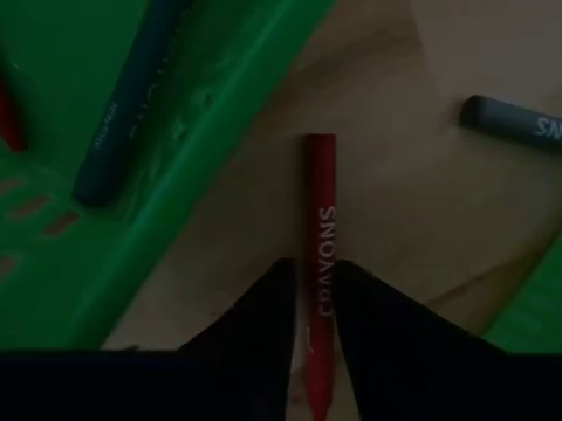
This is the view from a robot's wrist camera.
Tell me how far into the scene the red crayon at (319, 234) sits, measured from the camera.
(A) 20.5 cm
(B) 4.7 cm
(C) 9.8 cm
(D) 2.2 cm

(C)

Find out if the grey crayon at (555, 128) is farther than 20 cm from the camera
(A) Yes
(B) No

(B)

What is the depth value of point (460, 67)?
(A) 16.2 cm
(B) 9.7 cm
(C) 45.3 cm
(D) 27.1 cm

(B)

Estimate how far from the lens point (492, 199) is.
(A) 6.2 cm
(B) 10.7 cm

(B)

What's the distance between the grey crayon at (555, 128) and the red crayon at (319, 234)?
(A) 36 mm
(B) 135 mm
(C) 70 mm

(C)

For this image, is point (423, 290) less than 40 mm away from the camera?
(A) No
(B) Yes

(A)

